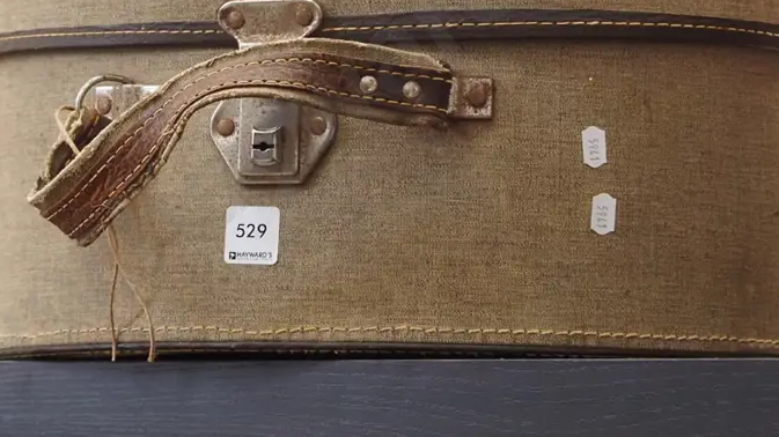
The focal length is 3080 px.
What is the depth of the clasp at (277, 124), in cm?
144.4
